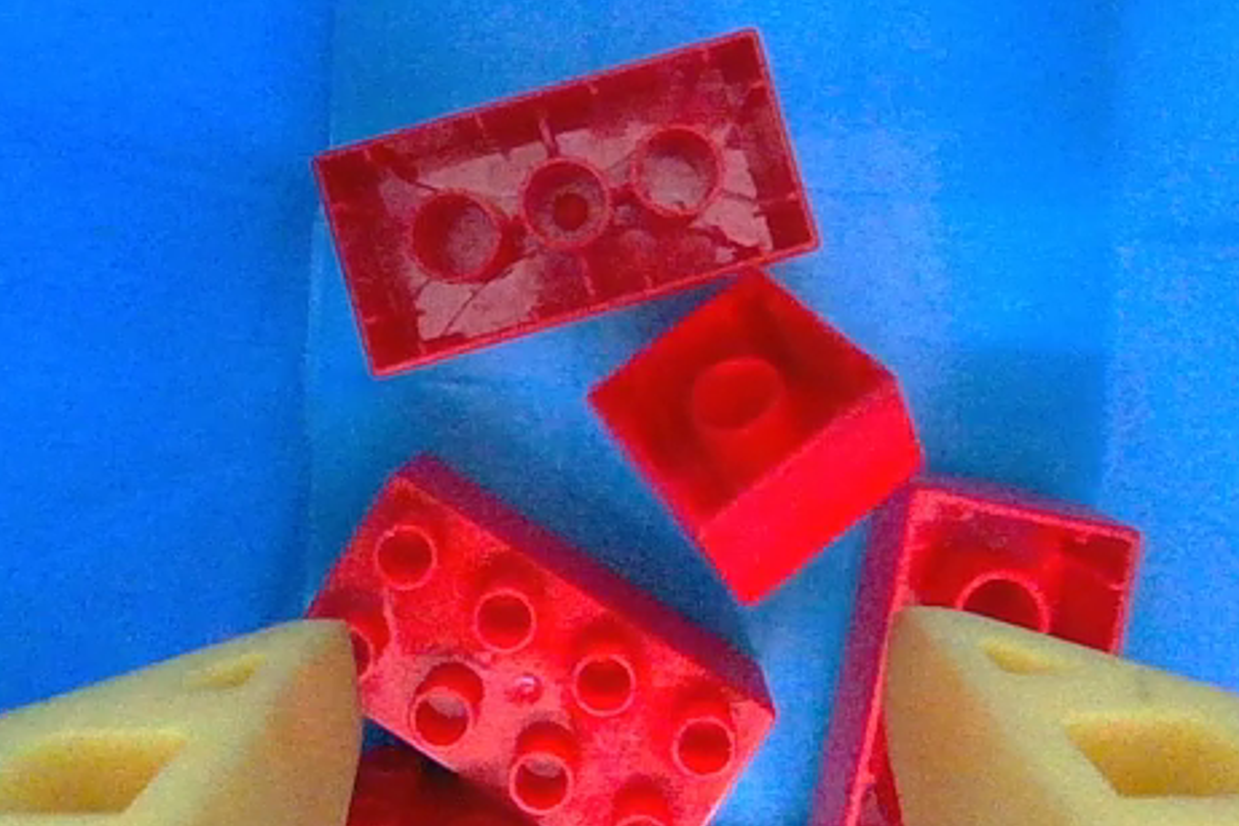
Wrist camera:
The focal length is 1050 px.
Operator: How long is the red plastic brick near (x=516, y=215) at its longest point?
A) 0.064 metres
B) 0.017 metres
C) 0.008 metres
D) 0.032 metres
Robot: A) 0.064 metres
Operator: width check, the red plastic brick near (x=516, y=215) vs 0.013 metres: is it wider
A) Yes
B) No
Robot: A) Yes
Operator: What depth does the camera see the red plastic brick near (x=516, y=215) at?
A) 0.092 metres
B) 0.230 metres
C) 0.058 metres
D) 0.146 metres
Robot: D) 0.146 metres
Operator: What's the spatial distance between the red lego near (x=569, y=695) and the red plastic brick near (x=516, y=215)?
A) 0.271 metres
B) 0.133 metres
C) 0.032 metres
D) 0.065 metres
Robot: D) 0.065 metres
